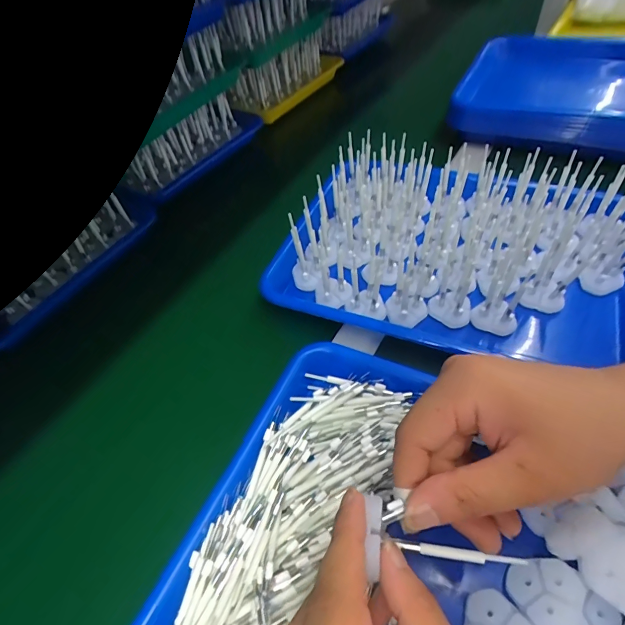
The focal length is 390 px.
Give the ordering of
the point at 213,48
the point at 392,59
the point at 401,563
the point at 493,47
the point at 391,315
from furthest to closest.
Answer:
the point at 392,59 > the point at 493,47 > the point at 213,48 > the point at 391,315 > the point at 401,563

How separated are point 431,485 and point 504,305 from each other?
0.219m

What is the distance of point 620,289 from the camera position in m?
0.356

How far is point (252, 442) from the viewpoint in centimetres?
27.7

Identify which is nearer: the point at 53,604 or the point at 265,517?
the point at 265,517

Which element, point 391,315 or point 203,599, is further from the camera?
point 391,315

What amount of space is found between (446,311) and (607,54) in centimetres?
53.1

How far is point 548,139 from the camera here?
48.3cm

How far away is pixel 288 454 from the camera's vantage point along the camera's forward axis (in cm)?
27.9

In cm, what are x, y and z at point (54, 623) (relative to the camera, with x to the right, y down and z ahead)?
(-35.8, 43.1, 54.1)

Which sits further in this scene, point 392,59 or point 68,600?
point 392,59

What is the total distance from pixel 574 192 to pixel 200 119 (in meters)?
0.479

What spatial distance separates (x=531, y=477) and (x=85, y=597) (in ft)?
2.234

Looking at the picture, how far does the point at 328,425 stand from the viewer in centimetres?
29.1

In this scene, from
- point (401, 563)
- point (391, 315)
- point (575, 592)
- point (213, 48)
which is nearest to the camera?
point (401, 563)

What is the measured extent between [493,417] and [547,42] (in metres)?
0.678

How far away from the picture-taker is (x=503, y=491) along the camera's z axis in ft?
0.583

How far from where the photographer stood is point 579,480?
177 mm

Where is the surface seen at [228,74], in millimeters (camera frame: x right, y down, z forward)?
(-119, -338, 553)

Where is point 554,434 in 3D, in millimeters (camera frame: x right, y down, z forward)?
(113, 57, 183)

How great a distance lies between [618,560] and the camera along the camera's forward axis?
20.8 centimetres

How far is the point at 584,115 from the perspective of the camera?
449mm

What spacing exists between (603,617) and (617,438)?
0.112 meters
